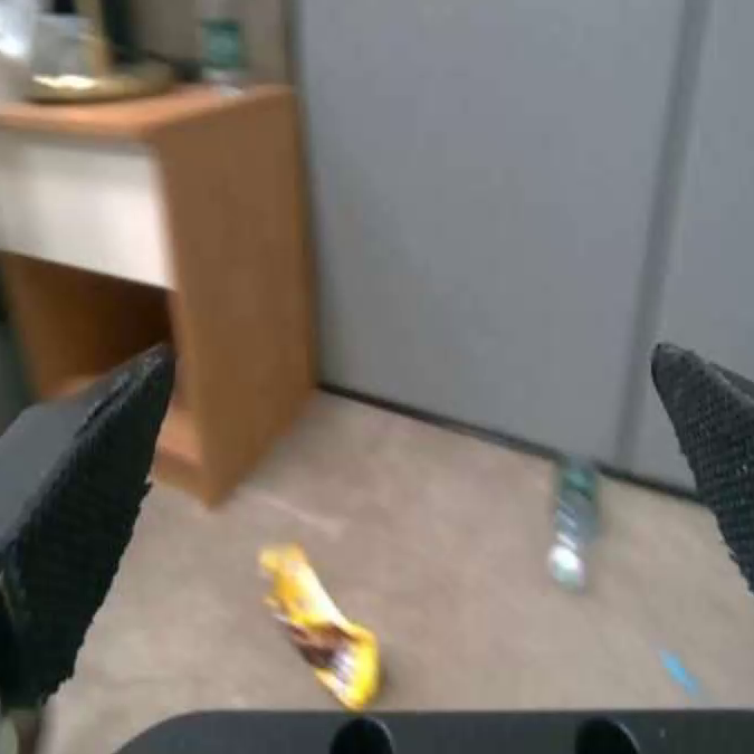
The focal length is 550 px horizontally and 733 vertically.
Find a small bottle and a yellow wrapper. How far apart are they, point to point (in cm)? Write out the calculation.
Small bottle: at (573, 517), depth ≈ 75.3 cm
Yellow wrapper: at (318, 624), depth ≈ 64.4 cm
Offset in the image plane ≈ 35.0 cm
Depth offset = 75.3 - 64.4 = 10.9 cm
Distance = √(offset in the image plane² + depth offset²) = √(35.0² + 10.9²) = 36.7 cm
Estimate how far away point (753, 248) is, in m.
0.671
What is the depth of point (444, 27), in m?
0.761
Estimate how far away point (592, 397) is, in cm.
84.2
